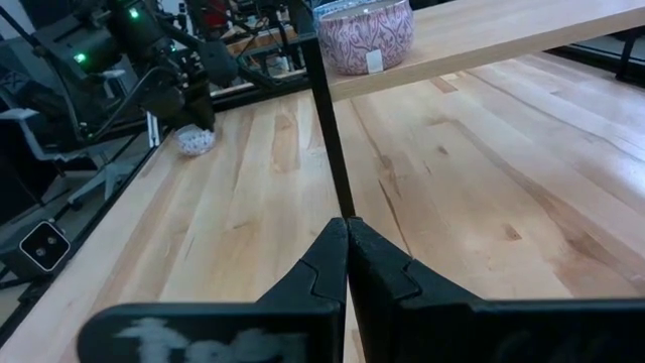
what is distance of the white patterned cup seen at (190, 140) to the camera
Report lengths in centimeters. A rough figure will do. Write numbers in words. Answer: fifty-four centimetres
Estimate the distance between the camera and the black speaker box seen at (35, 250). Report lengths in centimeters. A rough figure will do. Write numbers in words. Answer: thirty-four centimetres
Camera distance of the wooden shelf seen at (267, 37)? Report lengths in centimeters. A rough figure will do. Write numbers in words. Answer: one hundred fifty-five centimetres
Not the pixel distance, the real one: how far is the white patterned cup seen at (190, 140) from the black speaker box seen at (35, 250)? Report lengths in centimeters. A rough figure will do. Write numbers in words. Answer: twenty-six centimetres
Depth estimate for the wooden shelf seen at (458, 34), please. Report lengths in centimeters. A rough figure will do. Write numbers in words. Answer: twenty-four centimetres
